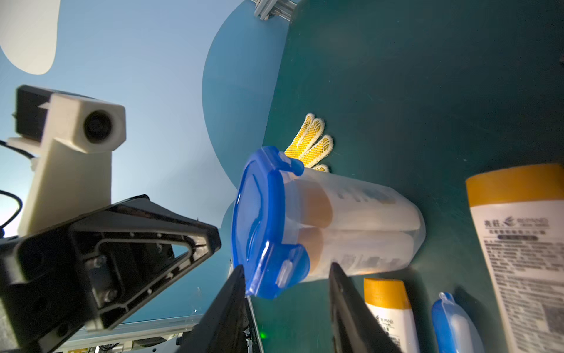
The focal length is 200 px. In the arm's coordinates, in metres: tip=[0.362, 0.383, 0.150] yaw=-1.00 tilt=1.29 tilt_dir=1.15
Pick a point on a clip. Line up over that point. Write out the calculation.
Clip: at (282, 274)
Where the gripper would land: (442, 277)
Error right in the image ~ -0.008 m
Error up in the image ~ 0.002 m
Image right, in the arm's axes = (cos(yaw), sin(yaw)) = (cos(-1.00), sin(-1.00)) = (0.540, -0.841)
Image up, in the arm's axes = (-sin(yaw), cos(yaw)) = (0.841, 0.540)
Move = error right * image right + error up * image up = -0.008 * (0.540, -0.841) + 0.002 * (0.841, 0.540) = (-0.003, 0.008) m
New position = tip + move = (0.362, 0.383) + (-0.003, 0.008) = (0.359, 0.391) m
Length of the move = sqrt((-0.003)**2 + 0.008**2) = 0.009 m
Lined up to begin with (within 0.02 m)? 0.009 < 0.02, so yes
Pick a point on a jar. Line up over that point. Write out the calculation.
Jar: at (381, 213)
Where the gripper would land: (442, 277)
Error right in the image ~ 0.002 m
Error up in the image ~ 0.039 m
Image right, in the arm's axes = (cos(yaw), sin(yaw)) = (cos(-1.00), sin(-1.00)) = (0.540, -0.841)
Image up, in the arm's axes = (-sin(yaw), cos(yaw)) = (0.841, 0.540)
Move = error right * image right + error up * image up = 0.002 * (0.540, -0.841) + 0.039 * (0.841, 0.540) = (0.034, 0.019) m
New position = tip + move = (0.362, 0.383) + (0.034, 0.019) = (0.396, 0.402) m
Length of the move = sqrt(0.034**2 + 0.019**2) = 0.039 m
Lined up to begin with (within 0.02 m)? 0.039 >= 0.02, so no
